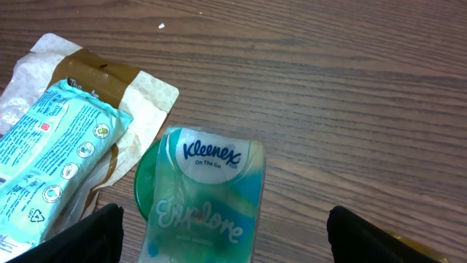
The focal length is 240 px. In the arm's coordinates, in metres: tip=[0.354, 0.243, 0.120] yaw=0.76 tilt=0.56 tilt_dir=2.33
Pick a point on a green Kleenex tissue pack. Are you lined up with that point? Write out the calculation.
Green Kleenex tissue pack: at (201, 193)
Going straight down, the gripper lands at: (230, 209)
Gap right in the picture ~ -0.014 m
Gap up in the picture ~ 0.007 m
Picture right, in the arm's axes = (cos(yaw), sin(yaw)) = (cos(0.76), sin(0.76)) = (0.725, 0.689)
Picture up, in the arm's axes = (-sin(yaw), cos(yaw)) = (-0.689, 0.725)
Move = gap right * picture right + gap up * picture up = -0.014 * (0.725, 0.689) + 0.007 * (-0.689, 0.725) = (-0.015, -0.005) m
Goal = tip + move = (0.354, 0.243) + (-0.015, -0.005) = (0.339, 0.238) m
Length of the move = sqrt((-0.015)**2 + (-0.005)**2) = 0.016 m
Lined up (within 0.02 m)? 0.016 < 0.02, so yes
